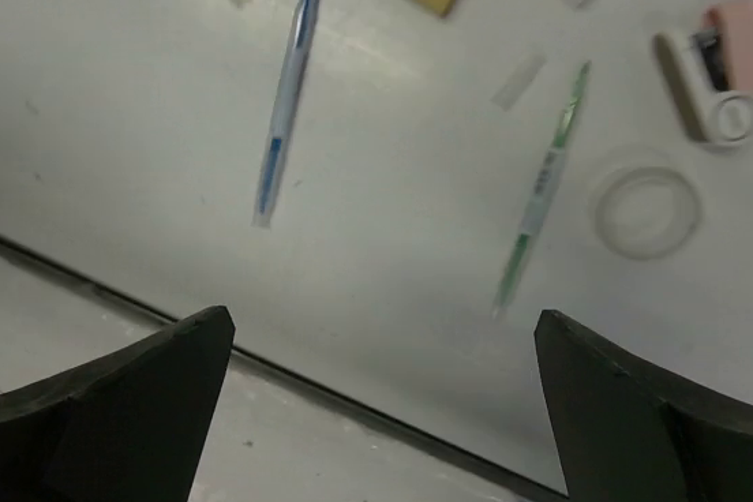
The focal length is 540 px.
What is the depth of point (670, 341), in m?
0.311
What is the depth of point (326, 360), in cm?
33.9
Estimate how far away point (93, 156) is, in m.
0.330
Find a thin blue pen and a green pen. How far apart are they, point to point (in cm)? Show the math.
Thin blue pen: at (300, 40), depth ≈ 30.2 cm
Green pen: at (555, 160), depth ≈ 29.9 cm
Difference across the image ≈ 15.9 cm
Depth difference = 30.2 - 29.9 = 0.3 cm
Total distance = √(difference across the image² + depth difference²) = √(15.9² + 0.3²) = 15.9 cm
